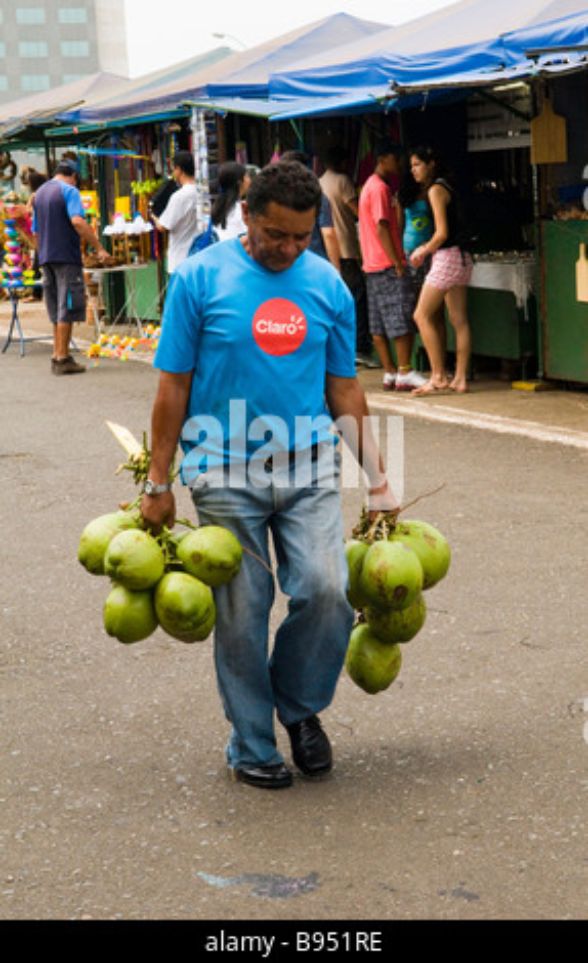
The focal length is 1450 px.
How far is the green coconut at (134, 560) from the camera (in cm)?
407.8
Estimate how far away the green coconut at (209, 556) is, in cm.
411.3
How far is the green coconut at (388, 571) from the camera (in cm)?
420.7
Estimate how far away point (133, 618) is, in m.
4.156
